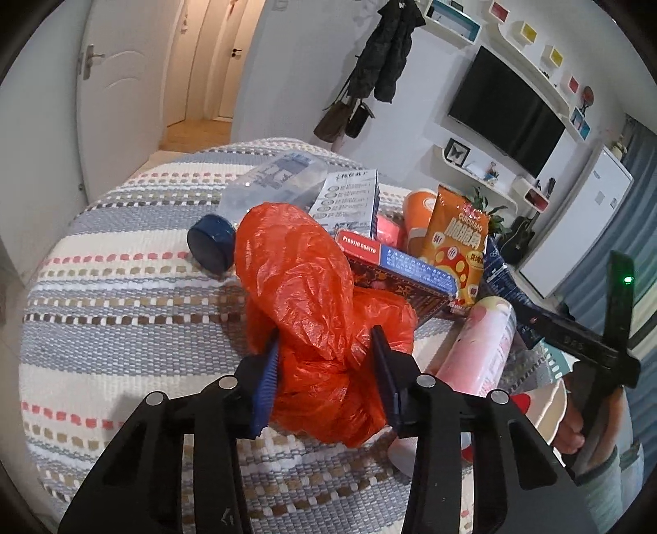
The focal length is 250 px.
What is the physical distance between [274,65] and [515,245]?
2605mm

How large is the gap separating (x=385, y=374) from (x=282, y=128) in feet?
5.803

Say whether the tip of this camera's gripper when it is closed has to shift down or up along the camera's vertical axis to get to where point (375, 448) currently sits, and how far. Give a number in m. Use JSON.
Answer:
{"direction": "down", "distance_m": 0.073}

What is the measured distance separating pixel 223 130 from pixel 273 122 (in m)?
1.256

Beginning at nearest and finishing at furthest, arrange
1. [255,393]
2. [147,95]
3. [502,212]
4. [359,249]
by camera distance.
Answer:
[255,393] < [359,249] < [147,95] < [502,212]

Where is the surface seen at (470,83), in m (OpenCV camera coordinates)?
(0.948, -1.253, 1.125)

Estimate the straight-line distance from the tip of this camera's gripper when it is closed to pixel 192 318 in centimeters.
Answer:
9.0

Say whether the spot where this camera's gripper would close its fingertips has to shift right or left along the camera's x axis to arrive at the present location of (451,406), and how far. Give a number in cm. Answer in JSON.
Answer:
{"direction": "right", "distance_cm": 3.8}

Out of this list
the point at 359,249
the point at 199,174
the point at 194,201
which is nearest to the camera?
the point at 359,249

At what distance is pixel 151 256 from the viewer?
0.163 m

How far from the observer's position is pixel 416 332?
204 millimetres

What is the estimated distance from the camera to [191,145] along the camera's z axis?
1903mm

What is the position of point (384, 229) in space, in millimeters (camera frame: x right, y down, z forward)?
(54, -42, 239)

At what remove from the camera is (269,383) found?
85mm

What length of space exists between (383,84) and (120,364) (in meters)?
1.356

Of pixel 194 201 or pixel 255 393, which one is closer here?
pixel 255 393

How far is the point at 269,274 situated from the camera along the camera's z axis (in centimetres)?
10.9

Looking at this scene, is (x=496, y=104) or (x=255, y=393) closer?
(x=255, y=393)

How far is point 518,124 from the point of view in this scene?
1257mm

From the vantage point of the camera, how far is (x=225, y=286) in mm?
172

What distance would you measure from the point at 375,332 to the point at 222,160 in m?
0.290

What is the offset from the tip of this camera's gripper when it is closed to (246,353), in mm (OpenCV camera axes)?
(-50, 15, 15)

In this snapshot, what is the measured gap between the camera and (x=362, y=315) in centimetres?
12.3

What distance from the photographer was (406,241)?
0.237m

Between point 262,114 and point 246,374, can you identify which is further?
point 262,114

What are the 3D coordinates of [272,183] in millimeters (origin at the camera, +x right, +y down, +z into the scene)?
(-45, -71, 192)

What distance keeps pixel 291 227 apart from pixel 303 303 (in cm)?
4.1
